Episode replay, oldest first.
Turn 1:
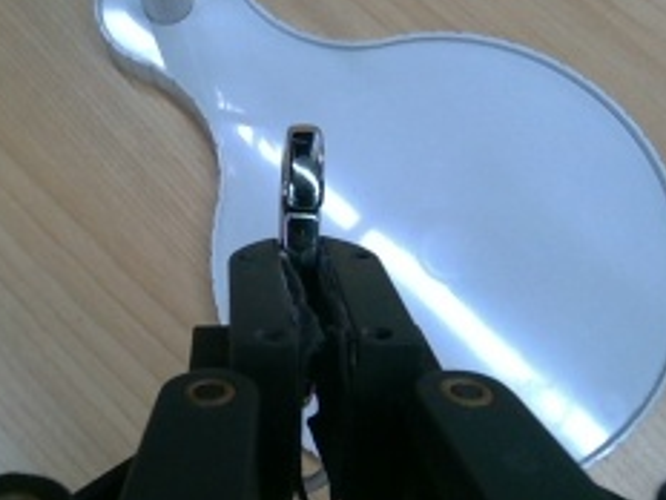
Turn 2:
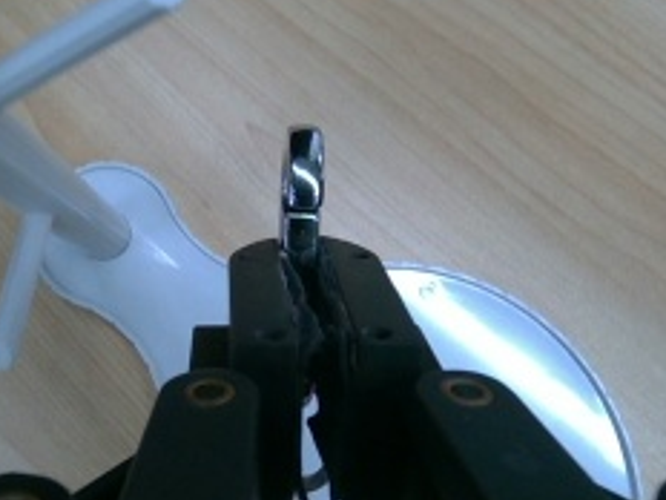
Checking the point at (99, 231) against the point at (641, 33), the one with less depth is the point at (99, 231).
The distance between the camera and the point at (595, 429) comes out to 235 mm.
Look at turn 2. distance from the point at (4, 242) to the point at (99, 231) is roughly 68 mm
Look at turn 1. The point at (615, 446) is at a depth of 222 mm.
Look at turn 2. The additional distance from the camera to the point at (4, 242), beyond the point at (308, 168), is 139 mm.
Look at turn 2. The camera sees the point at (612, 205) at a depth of 262 mm.
